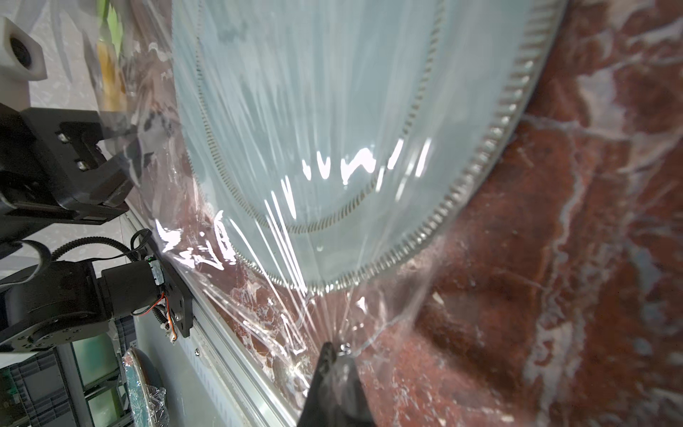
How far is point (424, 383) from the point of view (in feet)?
0.36

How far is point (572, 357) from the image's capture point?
7.4 centimetres

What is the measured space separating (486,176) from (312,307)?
11.6 centimetres

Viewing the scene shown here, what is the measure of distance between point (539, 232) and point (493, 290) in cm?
2.4

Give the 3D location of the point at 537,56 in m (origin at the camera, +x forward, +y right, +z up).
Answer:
(0.068, 0.058, 0.042)

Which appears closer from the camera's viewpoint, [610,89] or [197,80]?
[610,89]

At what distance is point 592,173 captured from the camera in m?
0.07

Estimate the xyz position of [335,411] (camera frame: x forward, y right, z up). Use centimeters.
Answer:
(6.3, 0.1, -4.8)

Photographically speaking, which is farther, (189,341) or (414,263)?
(189,341)

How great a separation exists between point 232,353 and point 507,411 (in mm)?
244

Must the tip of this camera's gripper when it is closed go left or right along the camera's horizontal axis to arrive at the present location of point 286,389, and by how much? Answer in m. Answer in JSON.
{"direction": "left", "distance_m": 0.037}

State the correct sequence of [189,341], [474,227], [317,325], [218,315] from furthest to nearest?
1. [189,341]
2. [218,315]
3. [317,325]
4. [474,227]

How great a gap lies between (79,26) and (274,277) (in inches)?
23.66

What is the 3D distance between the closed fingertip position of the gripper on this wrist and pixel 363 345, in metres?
0.04

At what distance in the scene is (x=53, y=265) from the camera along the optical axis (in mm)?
274

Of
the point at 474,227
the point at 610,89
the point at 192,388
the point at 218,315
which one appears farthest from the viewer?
the point at 192,388

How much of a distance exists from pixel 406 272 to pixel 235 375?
23.9cm

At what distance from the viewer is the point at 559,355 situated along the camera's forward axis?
0.08 meters

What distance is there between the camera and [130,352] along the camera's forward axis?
512 mm

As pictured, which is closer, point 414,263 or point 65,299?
point 414,263

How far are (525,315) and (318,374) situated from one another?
0.07 meters

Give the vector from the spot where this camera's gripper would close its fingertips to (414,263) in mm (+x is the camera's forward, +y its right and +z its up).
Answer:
(8, 35, 31)

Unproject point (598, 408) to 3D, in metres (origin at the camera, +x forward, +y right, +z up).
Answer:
(0.072, 0.080, -0.054)

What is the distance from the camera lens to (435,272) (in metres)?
0.10

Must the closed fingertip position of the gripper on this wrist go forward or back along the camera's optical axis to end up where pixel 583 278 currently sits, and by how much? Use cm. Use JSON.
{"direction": "back", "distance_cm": 2.5}

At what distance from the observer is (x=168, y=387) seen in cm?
48.3

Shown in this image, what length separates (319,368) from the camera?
0.08m
